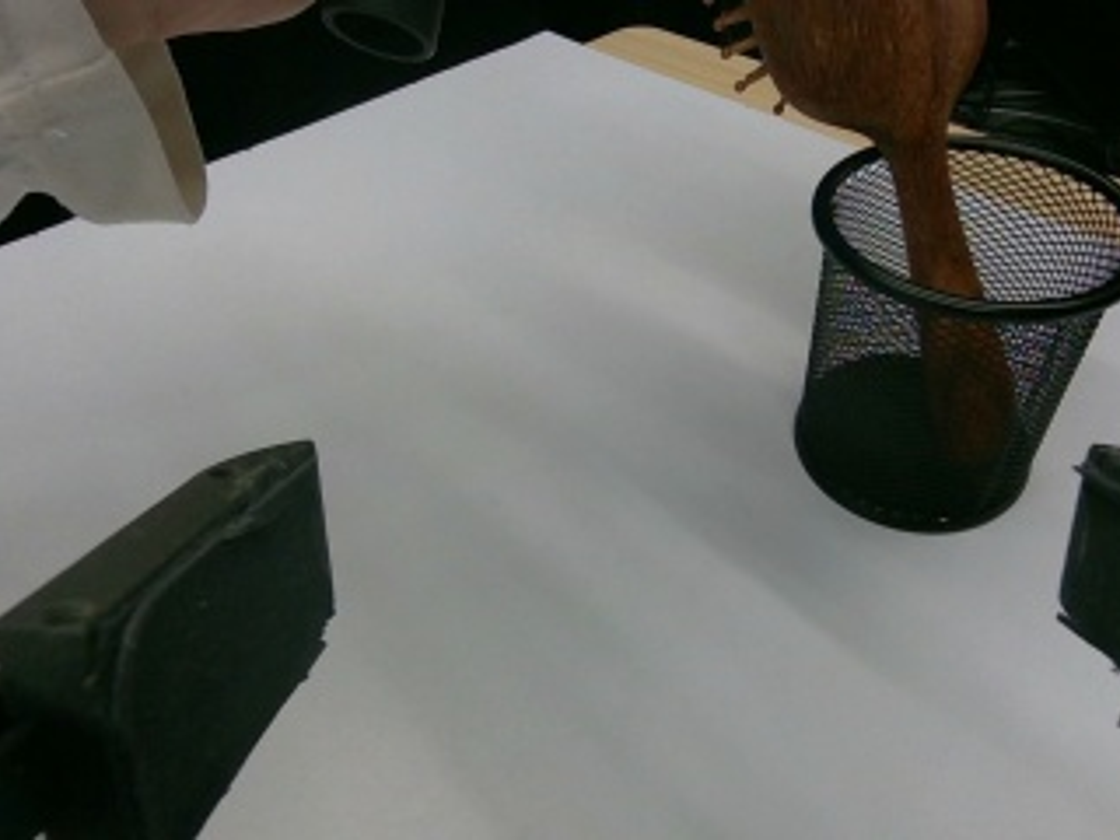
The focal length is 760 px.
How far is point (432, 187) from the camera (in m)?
0.43
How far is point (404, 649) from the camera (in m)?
0.24
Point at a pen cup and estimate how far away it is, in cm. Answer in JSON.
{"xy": [1062, 236], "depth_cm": 22.5}
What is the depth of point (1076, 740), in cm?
20.5
